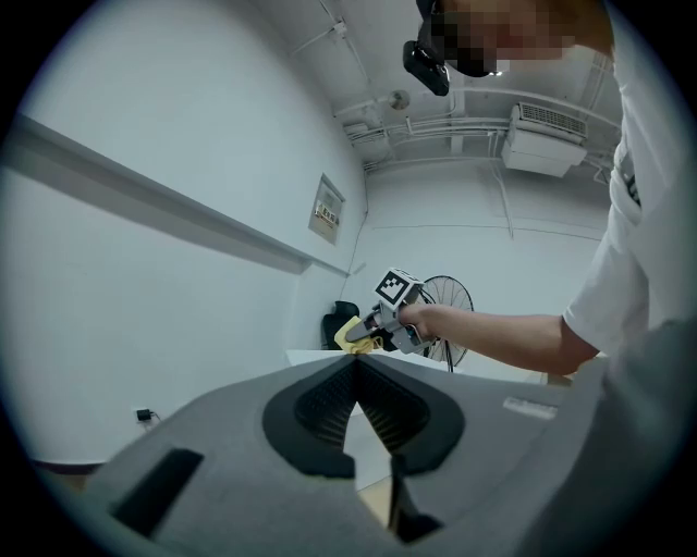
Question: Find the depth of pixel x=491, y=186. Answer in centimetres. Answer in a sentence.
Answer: It's roughly 149 cm from the lens.

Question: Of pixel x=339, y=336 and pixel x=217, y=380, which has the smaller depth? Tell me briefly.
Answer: Going with pixel x=339, y=336.

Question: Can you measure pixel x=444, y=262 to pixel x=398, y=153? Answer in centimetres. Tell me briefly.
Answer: 165 cm

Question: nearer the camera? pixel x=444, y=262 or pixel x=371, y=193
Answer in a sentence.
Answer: Pixel x=444, y=262 is closer.

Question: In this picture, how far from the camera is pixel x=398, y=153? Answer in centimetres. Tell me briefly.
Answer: Depth: 196 cm.

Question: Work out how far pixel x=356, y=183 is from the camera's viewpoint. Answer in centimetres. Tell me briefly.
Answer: Estimated at 190 cm.

